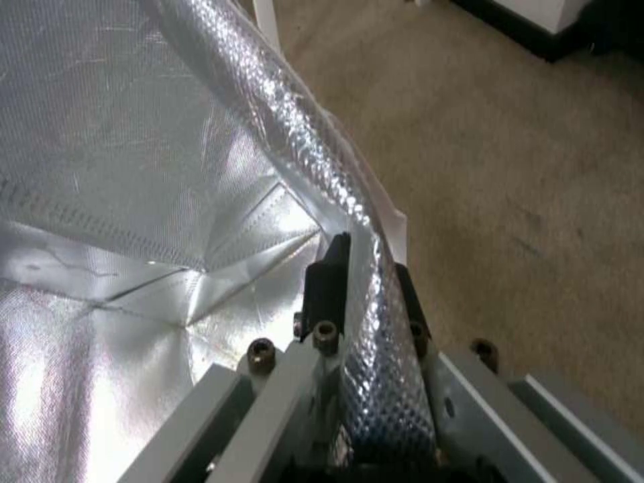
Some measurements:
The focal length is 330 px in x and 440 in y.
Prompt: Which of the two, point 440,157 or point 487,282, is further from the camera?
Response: point 440,157

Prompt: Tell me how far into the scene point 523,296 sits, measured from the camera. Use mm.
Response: 526 mm

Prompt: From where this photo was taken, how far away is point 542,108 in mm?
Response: 717 mm

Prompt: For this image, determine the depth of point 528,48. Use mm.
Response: 813 mm

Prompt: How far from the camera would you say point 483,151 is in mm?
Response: 689 mm

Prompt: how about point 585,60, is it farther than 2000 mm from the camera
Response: no

